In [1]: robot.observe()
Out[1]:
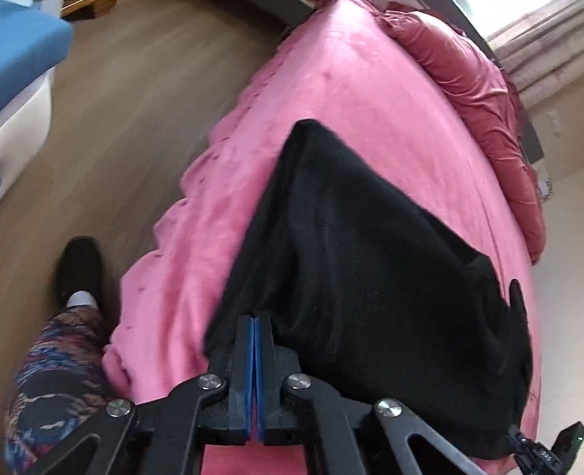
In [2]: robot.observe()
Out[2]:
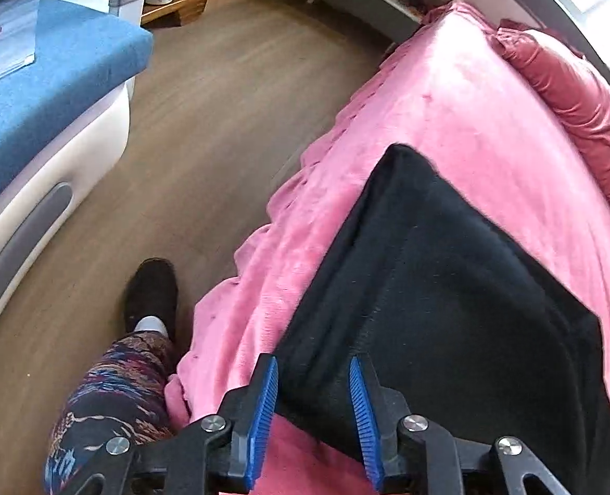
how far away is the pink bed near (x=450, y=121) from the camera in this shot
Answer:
12.6 inches
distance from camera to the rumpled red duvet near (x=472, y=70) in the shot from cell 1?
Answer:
33.5 inches
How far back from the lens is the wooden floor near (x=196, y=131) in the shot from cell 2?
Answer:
29.1 inches
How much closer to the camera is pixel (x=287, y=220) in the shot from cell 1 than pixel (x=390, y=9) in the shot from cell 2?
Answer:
36.3 inches
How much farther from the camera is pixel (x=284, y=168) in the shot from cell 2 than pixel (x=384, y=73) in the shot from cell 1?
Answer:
13.1 inches
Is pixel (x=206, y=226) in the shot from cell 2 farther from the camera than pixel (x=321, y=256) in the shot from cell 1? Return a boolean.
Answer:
true
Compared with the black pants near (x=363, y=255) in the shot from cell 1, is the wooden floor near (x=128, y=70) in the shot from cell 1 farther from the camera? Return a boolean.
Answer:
true
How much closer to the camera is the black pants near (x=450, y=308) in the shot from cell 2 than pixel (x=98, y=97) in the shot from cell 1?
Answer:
16.0 inches
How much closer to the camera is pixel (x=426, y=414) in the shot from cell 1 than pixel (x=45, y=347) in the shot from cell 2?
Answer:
10.7 inches
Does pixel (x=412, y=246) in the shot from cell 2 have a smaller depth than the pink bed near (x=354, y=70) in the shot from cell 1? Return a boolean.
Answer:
true
